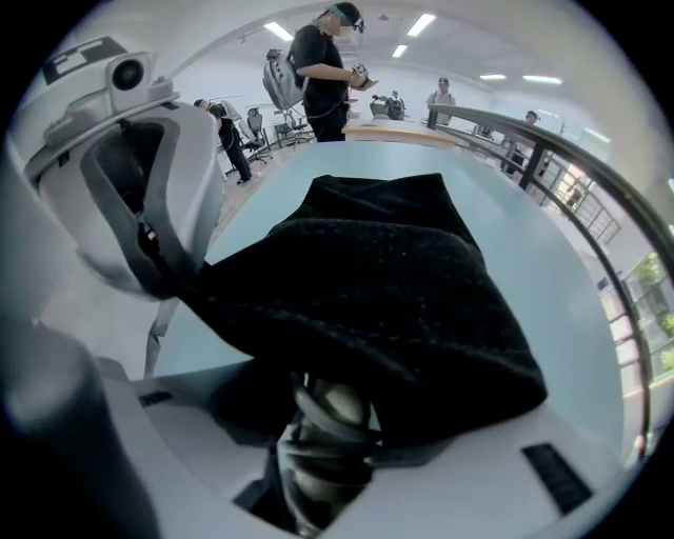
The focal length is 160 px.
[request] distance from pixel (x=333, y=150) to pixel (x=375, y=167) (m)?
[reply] 0.233
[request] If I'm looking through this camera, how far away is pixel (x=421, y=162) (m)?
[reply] 0.386
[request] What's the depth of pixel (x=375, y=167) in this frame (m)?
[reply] 0.358
